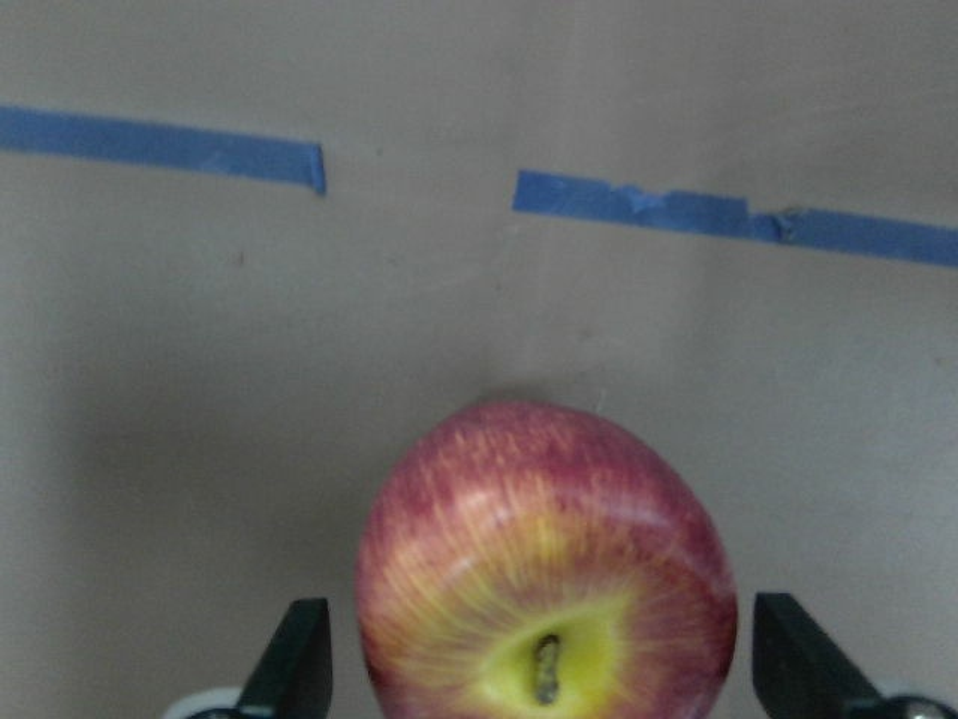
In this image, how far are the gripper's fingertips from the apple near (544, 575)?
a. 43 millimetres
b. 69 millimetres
a. 43 millimetres
